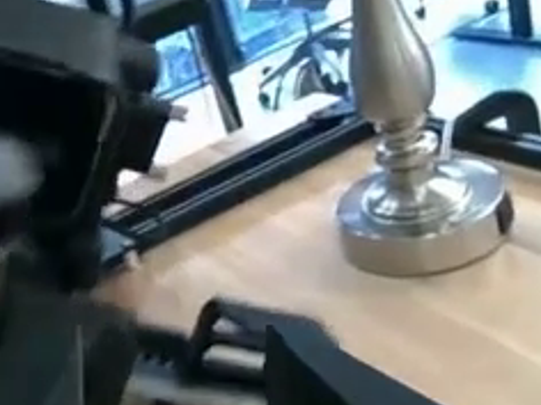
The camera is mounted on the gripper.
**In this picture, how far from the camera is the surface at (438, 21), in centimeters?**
397.2 centimeters

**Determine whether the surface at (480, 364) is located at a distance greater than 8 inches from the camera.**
yes

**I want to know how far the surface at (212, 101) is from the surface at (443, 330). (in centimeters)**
259.1 centimeters

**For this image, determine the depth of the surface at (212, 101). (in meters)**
3.032 meters

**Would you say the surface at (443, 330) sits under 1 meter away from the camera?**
yes

